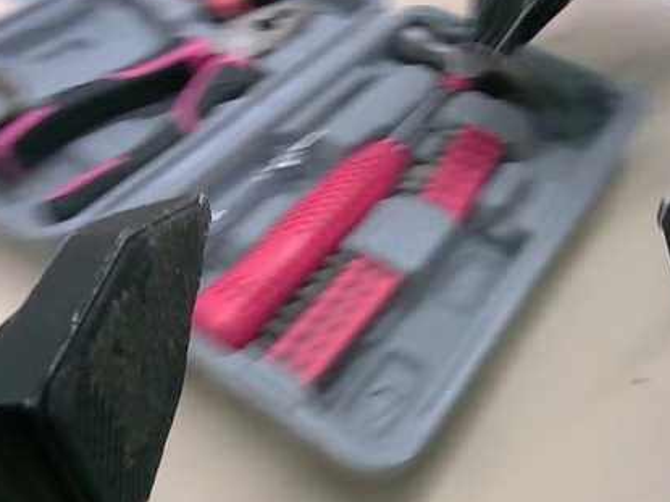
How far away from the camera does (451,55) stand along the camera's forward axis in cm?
27.6

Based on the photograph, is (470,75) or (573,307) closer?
(573,307)

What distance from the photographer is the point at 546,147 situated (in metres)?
0.243

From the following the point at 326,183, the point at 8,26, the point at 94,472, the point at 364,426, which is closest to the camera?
the point at 94,472

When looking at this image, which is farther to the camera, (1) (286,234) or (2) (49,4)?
(2) (49,4)

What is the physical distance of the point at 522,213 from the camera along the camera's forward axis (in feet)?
0.723

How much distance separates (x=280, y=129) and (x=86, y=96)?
0.071m

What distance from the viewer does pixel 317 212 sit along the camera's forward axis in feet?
0.686

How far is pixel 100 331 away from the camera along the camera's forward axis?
2.59 inches

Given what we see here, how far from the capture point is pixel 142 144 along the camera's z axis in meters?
0.242

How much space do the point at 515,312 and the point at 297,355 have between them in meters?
0.069

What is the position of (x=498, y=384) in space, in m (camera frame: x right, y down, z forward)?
(0.047, 0.039, 0.181)

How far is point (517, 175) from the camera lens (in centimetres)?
23.1

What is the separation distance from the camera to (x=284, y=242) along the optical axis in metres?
0.201

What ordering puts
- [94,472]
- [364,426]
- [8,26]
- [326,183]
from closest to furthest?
1. [94,472]
2. [364,426]
3. [326,183]
4. [8,26]

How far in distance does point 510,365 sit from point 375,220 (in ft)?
0.220

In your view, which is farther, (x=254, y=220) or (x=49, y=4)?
(x=49, y=4)

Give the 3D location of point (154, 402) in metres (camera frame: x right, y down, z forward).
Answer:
(-0.022, 0.018, 0.079)

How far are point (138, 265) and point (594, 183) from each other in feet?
0.627

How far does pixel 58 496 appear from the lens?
6.3 centimetres

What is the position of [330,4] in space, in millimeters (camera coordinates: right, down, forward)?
(-2, -121, 314)

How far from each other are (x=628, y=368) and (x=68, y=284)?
16.4 centimetres

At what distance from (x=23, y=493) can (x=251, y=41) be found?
24.7 centimetres
